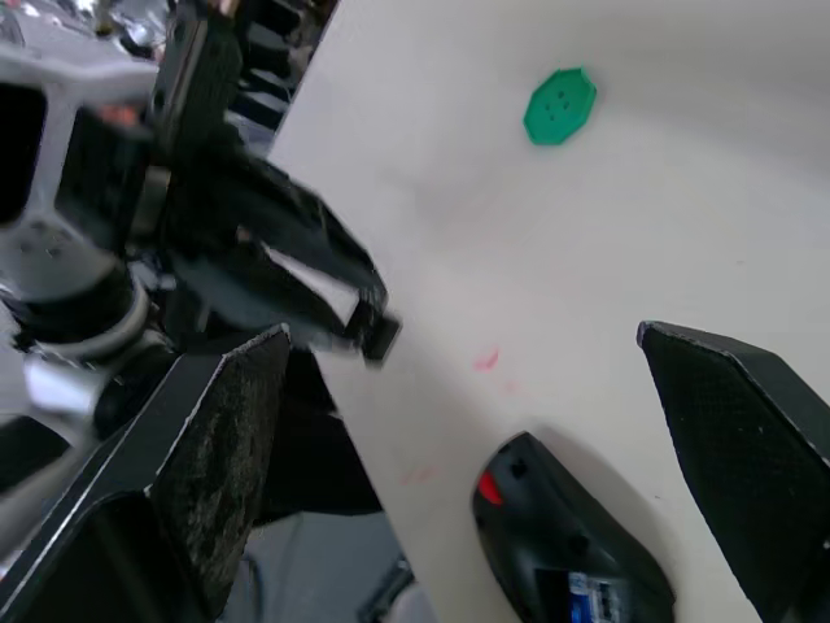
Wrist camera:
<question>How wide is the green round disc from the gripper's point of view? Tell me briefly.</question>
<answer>roughly 44 millimeters</answer>
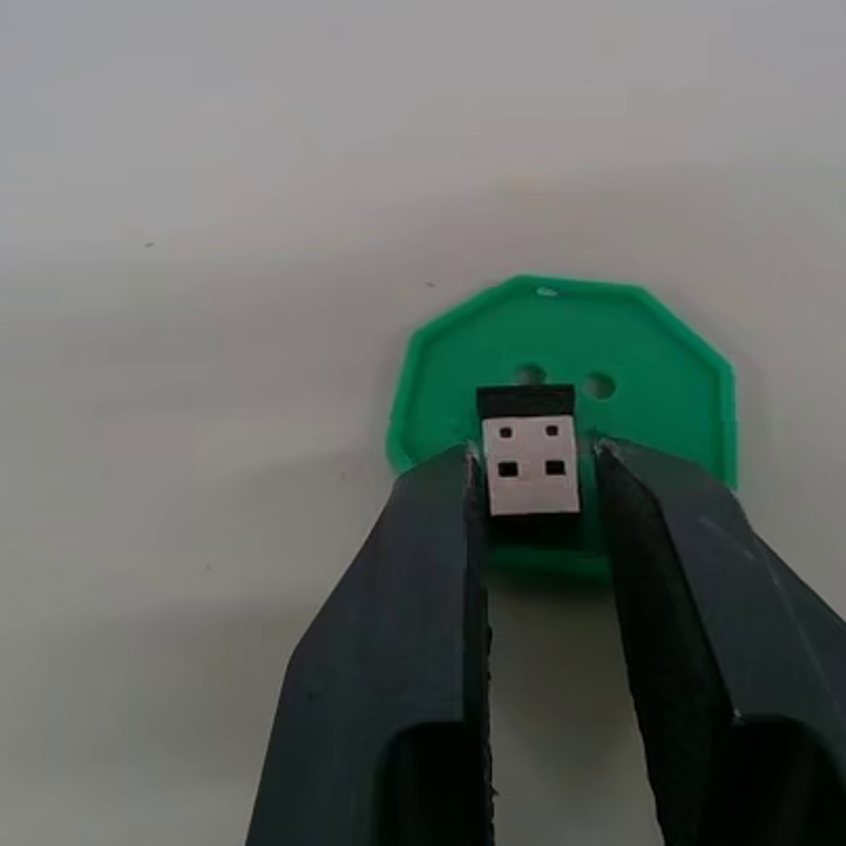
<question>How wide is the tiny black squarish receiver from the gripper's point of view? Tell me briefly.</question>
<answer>roughly 11 millimeters</answer>
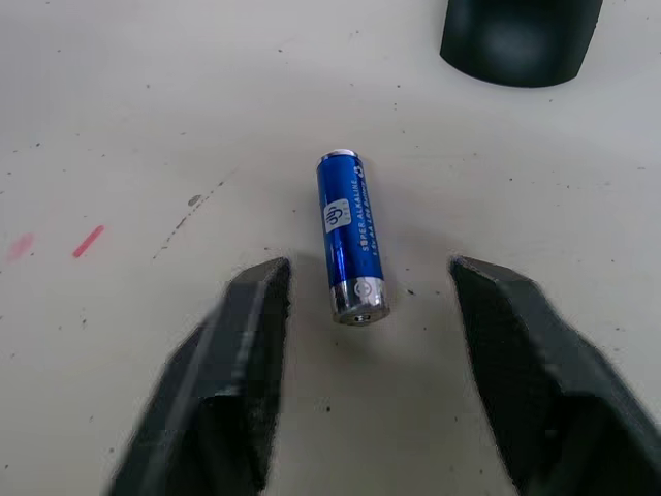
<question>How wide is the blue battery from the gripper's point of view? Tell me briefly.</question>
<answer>roughly 13 millimeters</answer>
